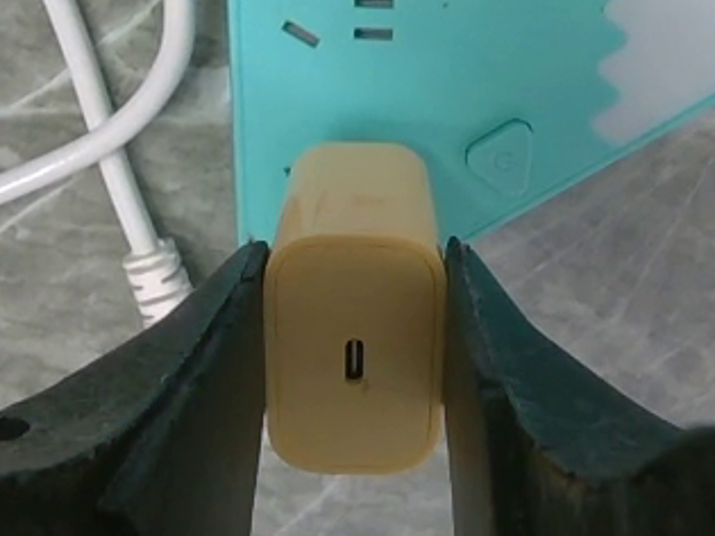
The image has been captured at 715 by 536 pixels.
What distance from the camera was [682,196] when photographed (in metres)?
0.244

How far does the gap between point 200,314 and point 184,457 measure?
0.078ft

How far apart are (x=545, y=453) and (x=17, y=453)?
40mm

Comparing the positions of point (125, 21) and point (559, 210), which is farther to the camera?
point (559, 210)

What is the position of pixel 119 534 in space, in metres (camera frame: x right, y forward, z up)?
(-0.019, 0.074, -0.021)

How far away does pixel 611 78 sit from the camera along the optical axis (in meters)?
0.169

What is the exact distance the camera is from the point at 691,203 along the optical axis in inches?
9.69

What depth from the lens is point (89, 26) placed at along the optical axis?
195 mm

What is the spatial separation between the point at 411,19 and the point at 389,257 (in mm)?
56

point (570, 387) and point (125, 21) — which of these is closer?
point (570, 387)

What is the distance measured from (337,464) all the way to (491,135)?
0.069 metres

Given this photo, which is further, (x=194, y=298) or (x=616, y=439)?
(x=194, y=298)

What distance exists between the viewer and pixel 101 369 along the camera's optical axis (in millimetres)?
96

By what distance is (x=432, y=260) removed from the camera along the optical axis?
5.19 inches

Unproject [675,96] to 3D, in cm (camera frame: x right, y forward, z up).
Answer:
(6.3, 17.2, 3.4)

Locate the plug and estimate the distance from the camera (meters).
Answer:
[355, 337], 0.137 meters

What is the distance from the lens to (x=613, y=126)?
174 millimetres

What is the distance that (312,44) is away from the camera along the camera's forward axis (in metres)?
0.167
